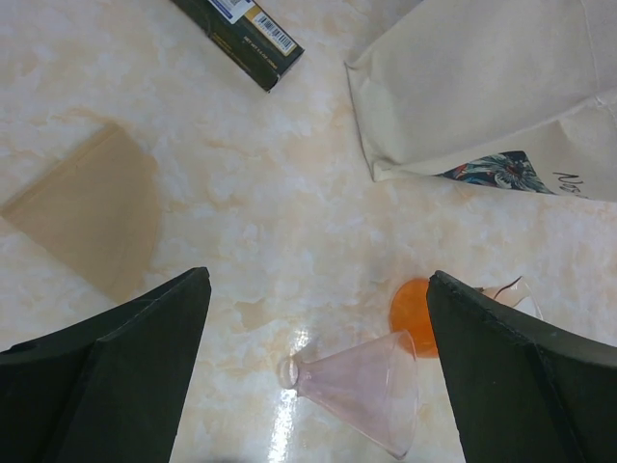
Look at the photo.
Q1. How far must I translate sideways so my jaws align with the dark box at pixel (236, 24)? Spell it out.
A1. Left: seventy-six millimetres

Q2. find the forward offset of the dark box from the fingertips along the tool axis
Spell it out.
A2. Two hundred ninety-one millimetres

